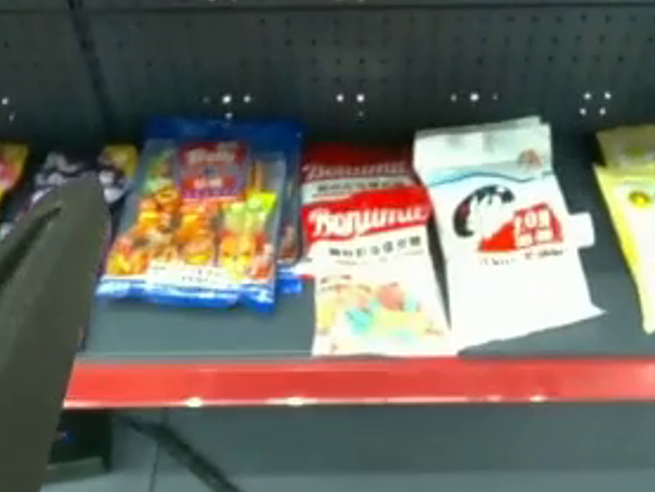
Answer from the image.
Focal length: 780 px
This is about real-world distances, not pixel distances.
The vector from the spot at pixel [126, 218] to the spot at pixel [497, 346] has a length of 37 cm.
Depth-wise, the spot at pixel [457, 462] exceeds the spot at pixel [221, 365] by 36 cm.
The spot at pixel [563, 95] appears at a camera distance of 82 cm.
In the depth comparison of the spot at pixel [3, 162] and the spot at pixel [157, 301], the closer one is the spot at pixel [157, 301].
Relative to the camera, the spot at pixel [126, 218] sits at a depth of 75 cm.
